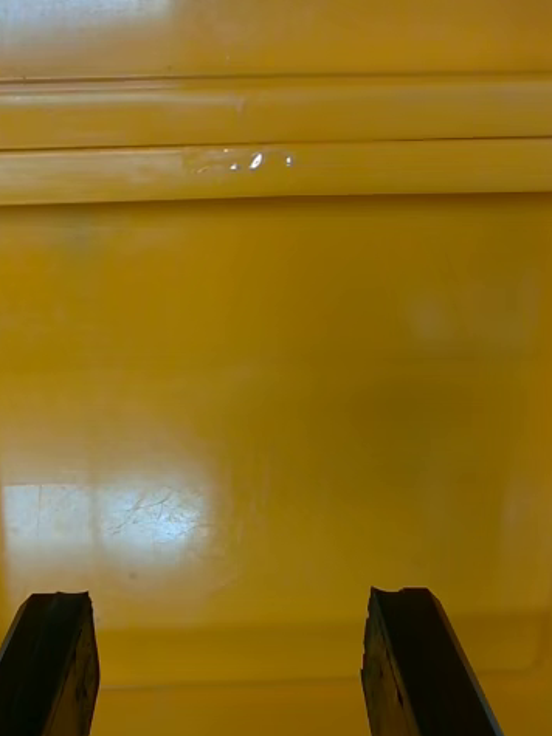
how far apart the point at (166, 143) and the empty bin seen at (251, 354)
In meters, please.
Around 0.114 m.
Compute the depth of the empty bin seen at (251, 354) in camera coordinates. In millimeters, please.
The empty bin seen at (251, 354) sits about 262 mm away.
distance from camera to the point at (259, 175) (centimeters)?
Estimated at 17.1 cm.
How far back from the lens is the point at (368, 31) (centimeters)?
It's about 21.5 cm away.
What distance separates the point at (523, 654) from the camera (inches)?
Estimated at 13.8 in.
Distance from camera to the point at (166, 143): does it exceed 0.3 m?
Nope.
